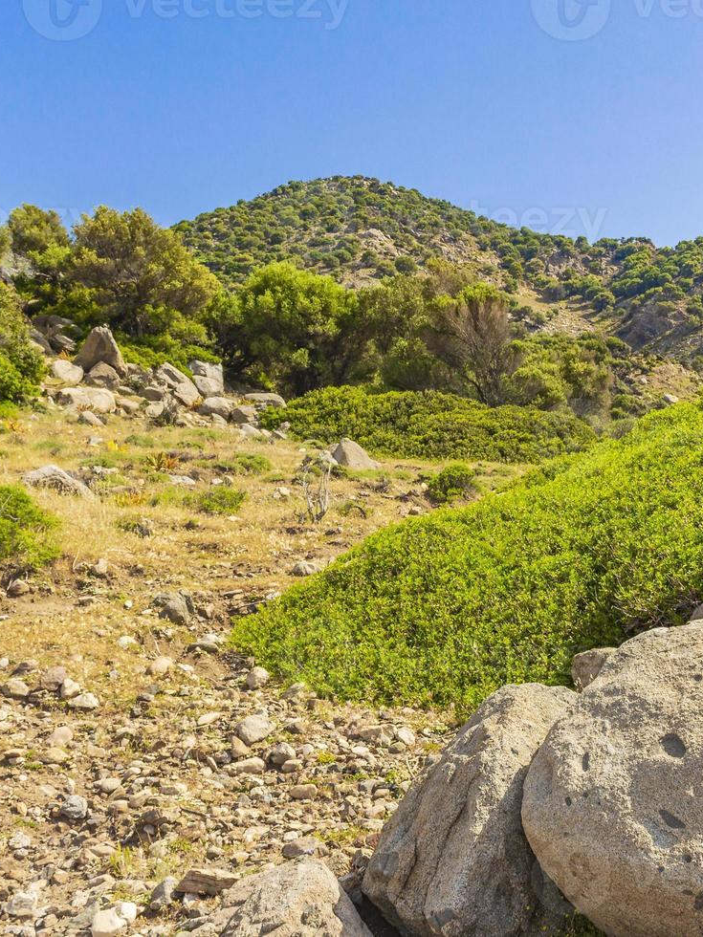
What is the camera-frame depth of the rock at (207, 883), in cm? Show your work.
Edge pixels: (180, 881), (234, 883)
Real size parallel to the image plane ≈ 30.8 cm
Size in the image = √((234 - 180)² + (883 - 881)²) = 54 px
Focal length ≈ 680 px
Depth = focal length × real size / size in the image = 680 × 30.8 / 54 = 387.9 cm
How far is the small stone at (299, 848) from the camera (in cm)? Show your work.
Edge pixels: (281, 851), (322, 843)
Real size parallel to the image plane ≈ 26.5 cm
Size in the image = √((322 - 281)² + (851 - 843)²) = 42 px
Depth = focal length × real size / size in the image = 680 × 26.5 / 42 = 429.0 cm
